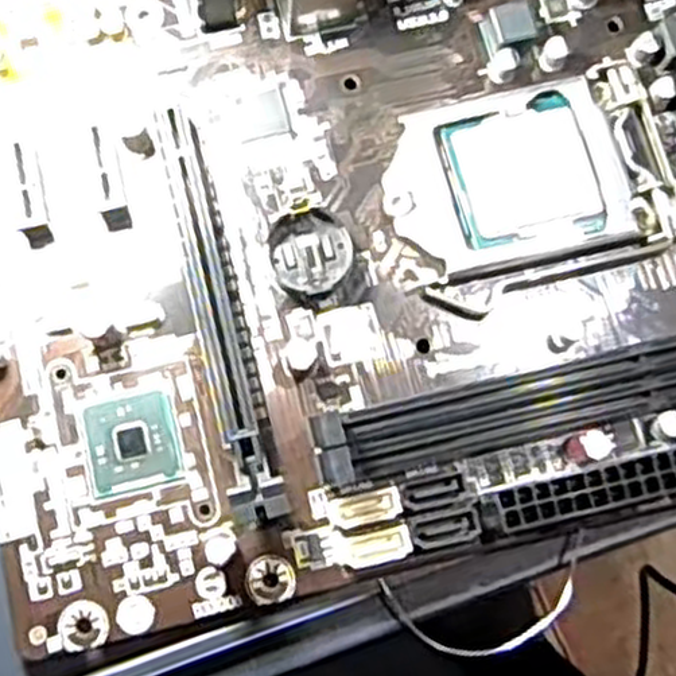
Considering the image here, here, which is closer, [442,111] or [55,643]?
[55,643]

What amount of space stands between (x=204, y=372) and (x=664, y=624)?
1.769 feet

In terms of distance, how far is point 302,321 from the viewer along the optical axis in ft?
0.83

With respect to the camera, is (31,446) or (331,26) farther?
(331,26)

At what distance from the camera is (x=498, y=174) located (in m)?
0.26

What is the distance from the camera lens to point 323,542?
24.2 cm

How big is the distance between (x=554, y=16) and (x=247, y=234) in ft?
0.35

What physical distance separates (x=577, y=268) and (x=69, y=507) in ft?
0.46

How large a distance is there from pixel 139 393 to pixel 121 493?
0.081 ft

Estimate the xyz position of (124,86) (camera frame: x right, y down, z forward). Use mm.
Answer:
(-58, -68, 261)

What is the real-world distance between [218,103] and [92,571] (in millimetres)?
125

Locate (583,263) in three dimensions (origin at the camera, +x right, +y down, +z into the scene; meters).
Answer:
(0.063, -0.019, 0.256)

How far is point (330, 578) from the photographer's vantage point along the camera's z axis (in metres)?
0.24

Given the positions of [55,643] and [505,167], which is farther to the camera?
[505,167]

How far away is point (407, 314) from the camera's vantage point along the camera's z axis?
10.04 inches

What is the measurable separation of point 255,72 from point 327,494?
11.5 cm

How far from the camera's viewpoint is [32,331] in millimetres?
246

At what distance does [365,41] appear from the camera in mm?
269

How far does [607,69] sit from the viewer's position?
268mm

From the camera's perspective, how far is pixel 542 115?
262 mm

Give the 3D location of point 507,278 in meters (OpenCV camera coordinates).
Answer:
(0.043, -0.016, 0.255)
